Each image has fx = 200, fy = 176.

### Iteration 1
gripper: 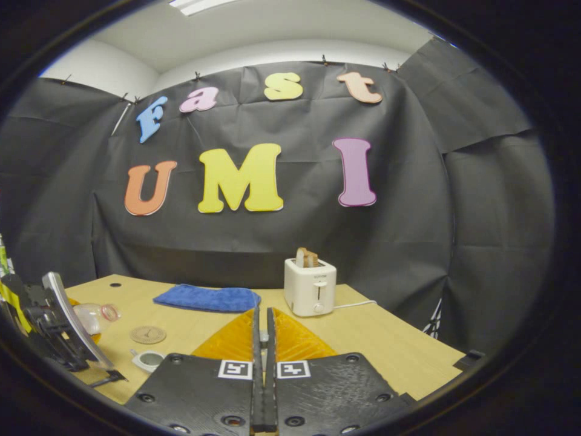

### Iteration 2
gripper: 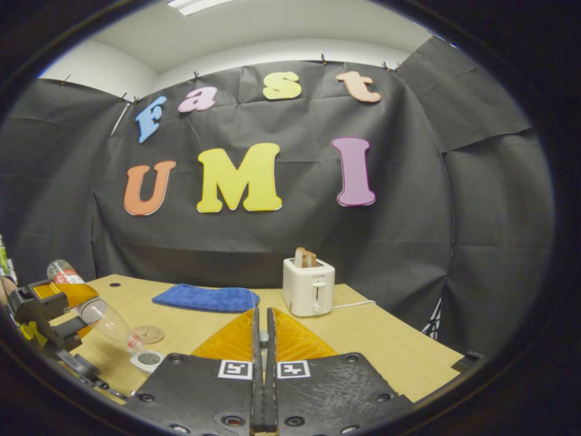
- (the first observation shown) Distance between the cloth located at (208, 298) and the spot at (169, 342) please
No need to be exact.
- 0.26 m
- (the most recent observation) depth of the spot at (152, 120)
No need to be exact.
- 0.86 m
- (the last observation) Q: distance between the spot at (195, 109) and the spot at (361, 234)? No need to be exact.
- 1.11 m
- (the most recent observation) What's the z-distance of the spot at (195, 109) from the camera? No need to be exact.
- 0.85 m
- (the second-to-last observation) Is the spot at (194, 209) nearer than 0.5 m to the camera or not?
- no
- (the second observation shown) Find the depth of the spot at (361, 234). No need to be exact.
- 0.69 m
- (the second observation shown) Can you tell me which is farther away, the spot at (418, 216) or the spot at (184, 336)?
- the spot at (418, 216)
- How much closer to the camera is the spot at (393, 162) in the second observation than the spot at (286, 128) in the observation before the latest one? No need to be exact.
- 0.12 m
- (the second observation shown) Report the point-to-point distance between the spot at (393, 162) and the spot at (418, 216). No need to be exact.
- 0.25 m
